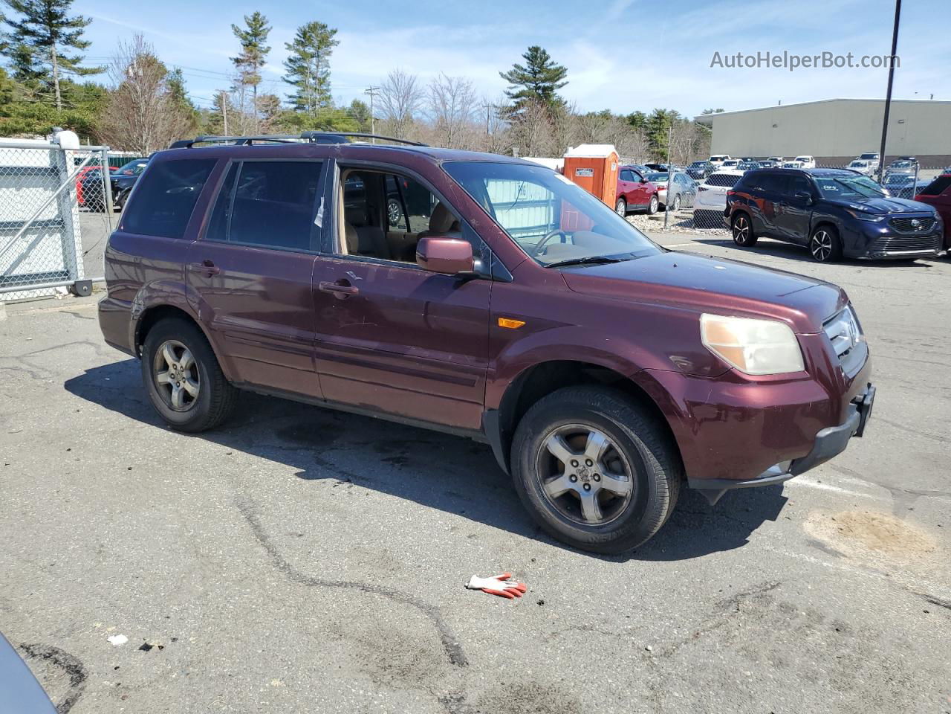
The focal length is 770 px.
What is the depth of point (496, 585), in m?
3.381
